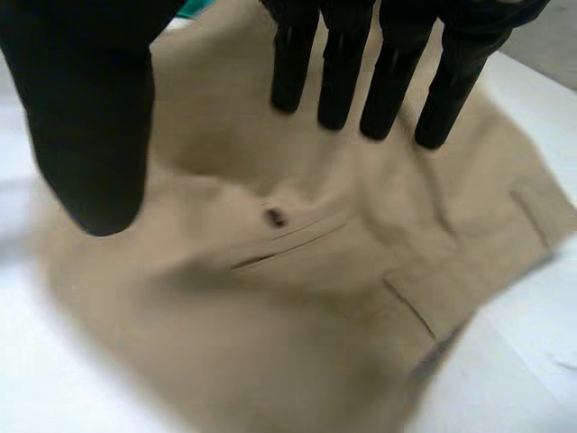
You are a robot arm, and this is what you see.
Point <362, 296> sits 10 in from the camera.
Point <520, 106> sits 21 in from the camera.
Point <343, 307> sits 10 in from the camera.
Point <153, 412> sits 8 in from the camera.
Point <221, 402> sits 8 in from the camera.
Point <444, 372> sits 9 in from the camera.
